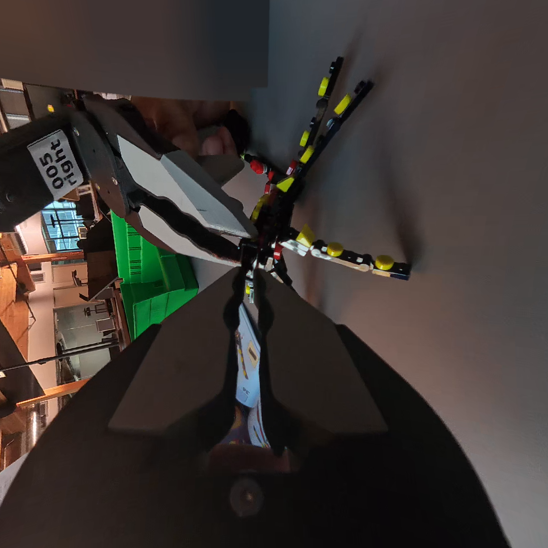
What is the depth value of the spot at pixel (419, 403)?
Approximately 7.2 centimetres
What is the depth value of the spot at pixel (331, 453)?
Approximately 5.8 centimetres
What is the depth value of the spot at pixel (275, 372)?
Approximately 8.5 centimetres
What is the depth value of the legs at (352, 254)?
Approximately 15.2 centimetres
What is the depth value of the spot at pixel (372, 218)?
Approximately 16.2 centimetres
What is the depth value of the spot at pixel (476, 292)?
Approximately 12.4 centimetres
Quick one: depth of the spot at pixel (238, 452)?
Approximately 15.2 centimetres
